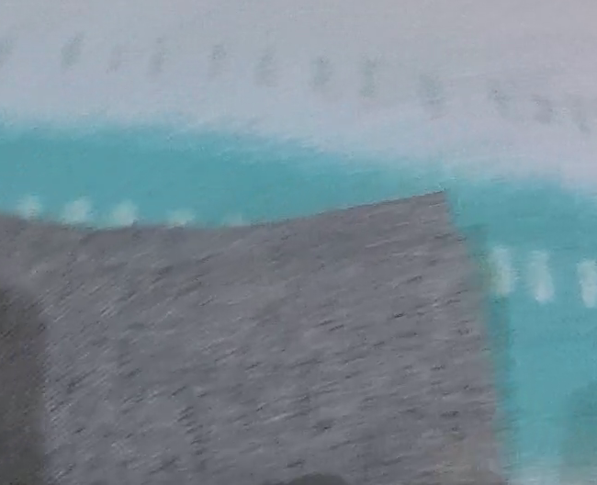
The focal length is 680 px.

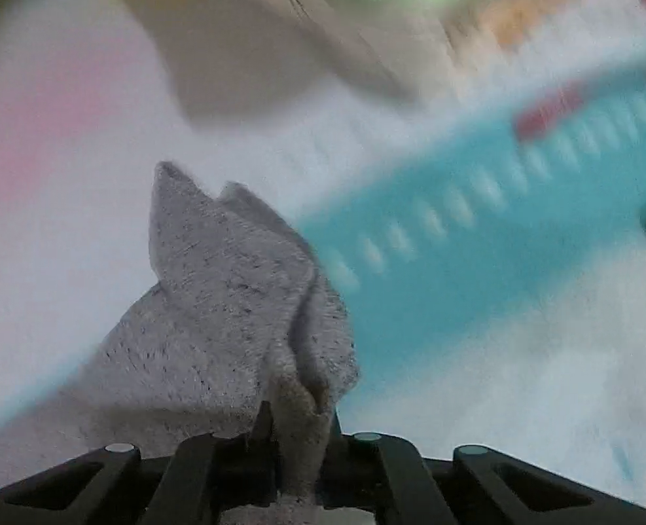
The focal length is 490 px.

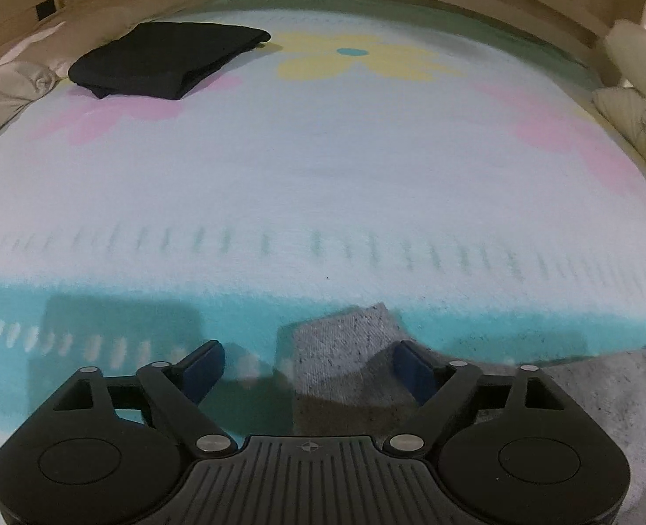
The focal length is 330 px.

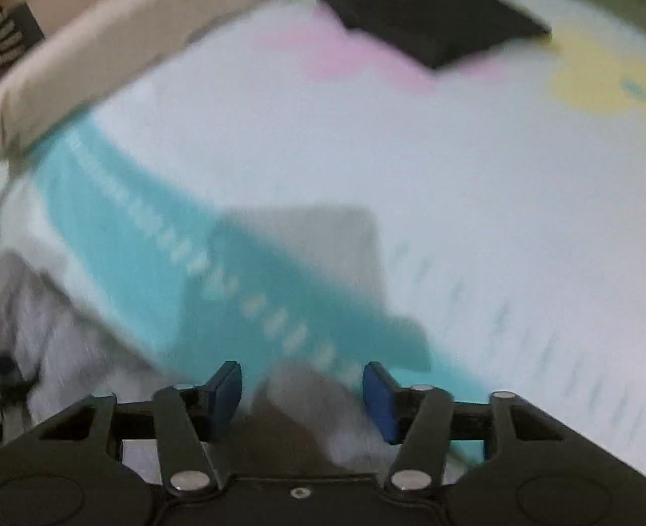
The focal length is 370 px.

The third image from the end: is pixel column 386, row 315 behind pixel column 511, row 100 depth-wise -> no
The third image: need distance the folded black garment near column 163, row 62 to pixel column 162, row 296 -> It's about 32.1 cm.
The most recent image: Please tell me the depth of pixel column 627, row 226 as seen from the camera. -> Roughly 19.5 cm.
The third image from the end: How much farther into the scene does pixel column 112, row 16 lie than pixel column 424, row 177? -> Something like 21.5 cm.
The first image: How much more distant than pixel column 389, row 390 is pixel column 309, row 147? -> 6.6 cm, approximately.
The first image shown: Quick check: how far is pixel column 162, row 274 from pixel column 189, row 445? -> Estimated: 4.5 cm.
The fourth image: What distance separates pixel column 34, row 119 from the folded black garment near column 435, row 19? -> I'd say 50.9 cm.
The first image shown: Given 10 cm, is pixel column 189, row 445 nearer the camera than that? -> no
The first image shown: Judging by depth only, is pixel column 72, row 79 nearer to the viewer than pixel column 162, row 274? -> no
